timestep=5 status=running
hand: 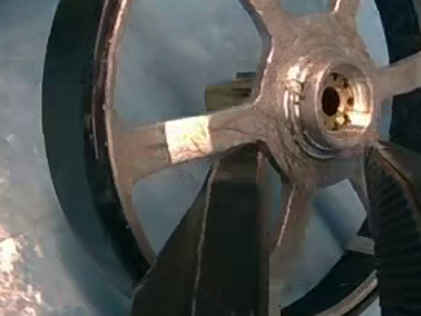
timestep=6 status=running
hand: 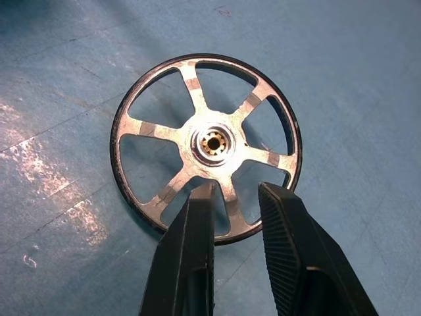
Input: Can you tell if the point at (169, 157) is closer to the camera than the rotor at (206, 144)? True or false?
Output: False
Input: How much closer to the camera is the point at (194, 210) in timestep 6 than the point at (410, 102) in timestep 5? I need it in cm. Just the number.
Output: 5.2
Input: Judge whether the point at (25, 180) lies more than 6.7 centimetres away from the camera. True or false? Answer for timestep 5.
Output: True
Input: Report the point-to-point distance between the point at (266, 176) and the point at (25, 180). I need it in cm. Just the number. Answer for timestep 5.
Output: 5.9
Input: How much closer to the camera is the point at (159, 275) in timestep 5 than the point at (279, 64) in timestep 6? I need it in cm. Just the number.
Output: 12.4
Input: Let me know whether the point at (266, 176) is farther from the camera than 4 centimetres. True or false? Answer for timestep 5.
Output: True
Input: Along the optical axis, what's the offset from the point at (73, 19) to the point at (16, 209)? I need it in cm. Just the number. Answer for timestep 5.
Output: 3.4
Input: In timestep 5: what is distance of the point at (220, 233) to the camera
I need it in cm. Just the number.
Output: 7.5
